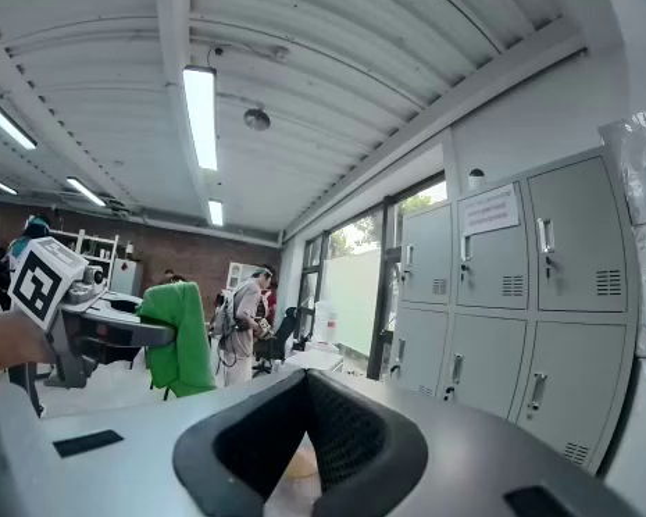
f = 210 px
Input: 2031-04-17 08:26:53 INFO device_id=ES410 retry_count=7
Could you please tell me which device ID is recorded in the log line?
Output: The device ID recorded in the log line is ES410.
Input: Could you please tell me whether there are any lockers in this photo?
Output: Yes, there is a bank of grey lockers on the right side.
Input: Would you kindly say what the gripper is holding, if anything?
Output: Nothing that I can see.
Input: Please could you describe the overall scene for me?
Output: This is a wide-angle view of an indoor workspace with a white ribbed ceiling, bright strip lights and a brick wall at the back. A person in light clothing stands near the windows, and a bright green cloth or garment hangs on the left. Part of the gripper fills the foreground.
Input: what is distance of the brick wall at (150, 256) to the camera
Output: 393 centimetres
